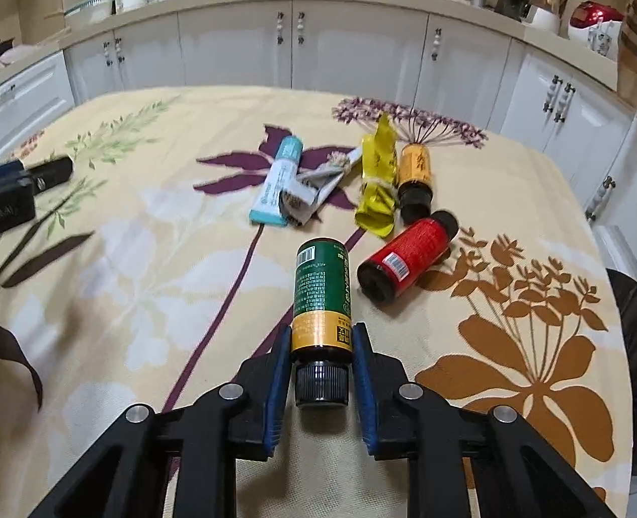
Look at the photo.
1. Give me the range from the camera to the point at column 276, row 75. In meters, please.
Somewhere near 0.972 meters.
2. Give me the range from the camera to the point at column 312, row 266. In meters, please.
Somewhere near 0.129 meters.
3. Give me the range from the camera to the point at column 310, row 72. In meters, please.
Somewhere near 0.950 meters.
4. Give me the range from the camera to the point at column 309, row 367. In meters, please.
Somewhere near 0.108 meters.
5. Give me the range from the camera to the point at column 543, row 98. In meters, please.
Somewhere near 0.645 meters.
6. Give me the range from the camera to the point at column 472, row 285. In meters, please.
Somewhere near 0.161 meters.
